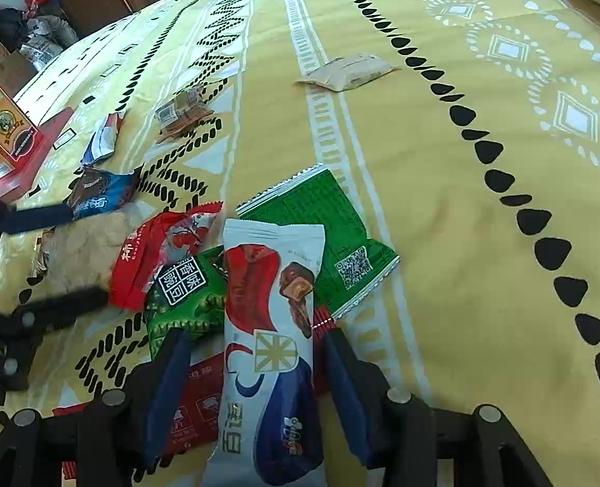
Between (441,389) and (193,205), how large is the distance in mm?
159

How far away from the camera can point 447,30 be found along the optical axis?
22.6 cm

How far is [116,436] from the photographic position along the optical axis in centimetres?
5.6

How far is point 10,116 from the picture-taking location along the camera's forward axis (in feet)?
0.881

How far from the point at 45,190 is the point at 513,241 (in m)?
0.396

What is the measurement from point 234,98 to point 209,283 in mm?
186

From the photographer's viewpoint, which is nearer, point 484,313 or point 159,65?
point 484,313

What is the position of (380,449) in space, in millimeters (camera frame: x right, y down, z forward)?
(21, 48, 62)

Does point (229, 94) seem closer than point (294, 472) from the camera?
No

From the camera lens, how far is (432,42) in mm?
222

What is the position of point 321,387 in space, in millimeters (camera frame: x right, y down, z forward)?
(8, 49, 102)

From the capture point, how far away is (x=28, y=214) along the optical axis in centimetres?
14.6

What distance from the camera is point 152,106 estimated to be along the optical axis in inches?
11.76

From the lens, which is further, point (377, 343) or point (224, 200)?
point (224, 200)

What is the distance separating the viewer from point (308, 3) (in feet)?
1.136

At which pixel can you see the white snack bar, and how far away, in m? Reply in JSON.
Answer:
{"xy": [270, 371], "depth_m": 0.091}

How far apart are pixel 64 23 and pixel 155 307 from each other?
2.912 m

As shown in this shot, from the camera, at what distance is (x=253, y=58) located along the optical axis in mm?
285
